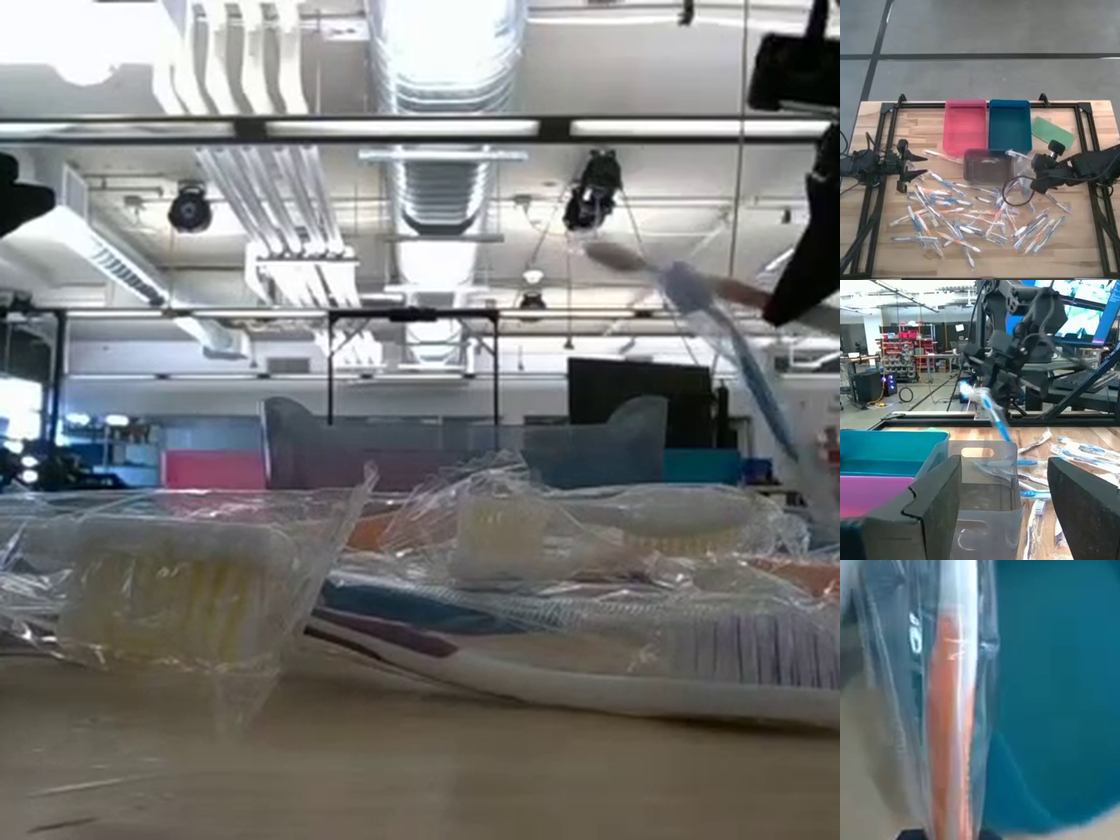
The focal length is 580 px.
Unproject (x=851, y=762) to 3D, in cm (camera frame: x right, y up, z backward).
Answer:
(-5.5, -2.7, -24.4)

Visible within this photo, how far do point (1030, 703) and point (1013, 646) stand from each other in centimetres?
3.2

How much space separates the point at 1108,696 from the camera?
327 millimetres

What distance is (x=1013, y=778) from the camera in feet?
0.676

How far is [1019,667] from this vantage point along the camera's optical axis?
0.307m

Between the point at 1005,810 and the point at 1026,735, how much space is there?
7.4 cm

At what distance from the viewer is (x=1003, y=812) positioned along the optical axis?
8.77 inches

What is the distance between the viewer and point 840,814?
9.13 inches

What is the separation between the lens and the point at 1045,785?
28.3 cm

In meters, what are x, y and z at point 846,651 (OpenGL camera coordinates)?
(-0.061, 0.022, -0.263)

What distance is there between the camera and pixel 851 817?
0.767 ft

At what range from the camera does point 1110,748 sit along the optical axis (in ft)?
1.023

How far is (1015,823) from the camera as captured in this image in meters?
0.222

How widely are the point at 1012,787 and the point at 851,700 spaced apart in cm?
8.9

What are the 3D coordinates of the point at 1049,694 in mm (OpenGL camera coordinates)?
(35, 2, -309)
